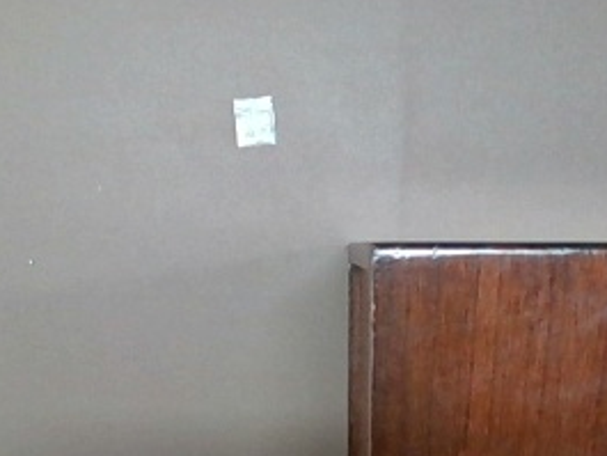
**Looking at this photo, what's the depth of the spot at (1, 108)? Tell me briefly.**
It's roughly 57 centimetres from the lens.

**I'd like the distance from the camera to the spot at (383, 111). Tell me briefly.**
Approximately 57 centimetres.

**Please tell me the depth of the spot at (566, 81) as seen from the camera. Tell me briefly.**
Roughly 57 centimetres from the viewpoint.

**What's the distance from my viewpoint to the spot at (42, 143)? Tell me briefly.**
That's 57 centimetres.

**How far from the camera would you say the spot at (232, 399) is? Tell me briefly.**
It's roughly 56 centimetres from the lens.

**From the spot at (541, 115), how far is the spot at (42, 143)? Tell me briefly.**
approx 31 centimetres

